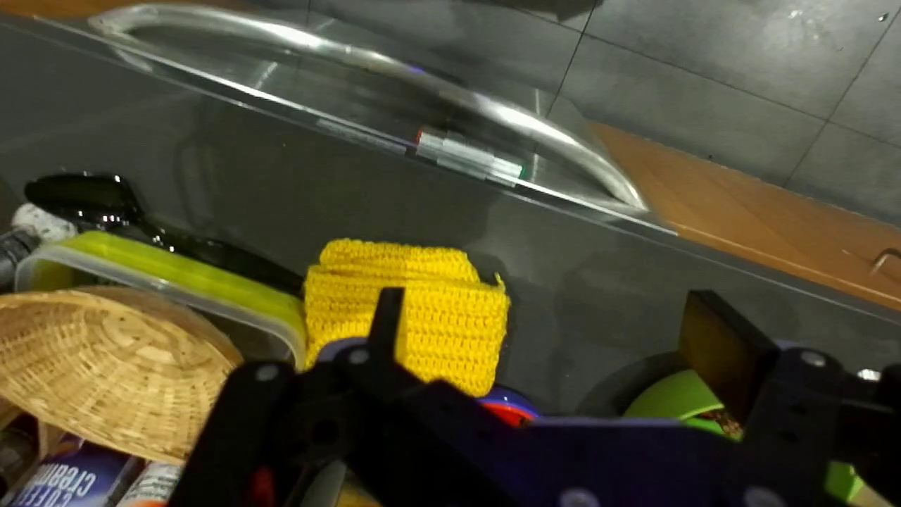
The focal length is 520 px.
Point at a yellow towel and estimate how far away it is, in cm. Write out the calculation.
Pixel: (447, 320)
Endpoints: (305, 293), (507, 330)
Span in pixels = √((507 - 305)² + (330 - 293)²) = 205 px
Real span ≈ 17.2 cm
Distance from the camera = focal length · real span / span in pixels = 520 · 17.2 / 205 = 43.6 cm
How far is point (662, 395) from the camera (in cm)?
44.4
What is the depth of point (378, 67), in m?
0.443
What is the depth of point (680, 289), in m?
0.448
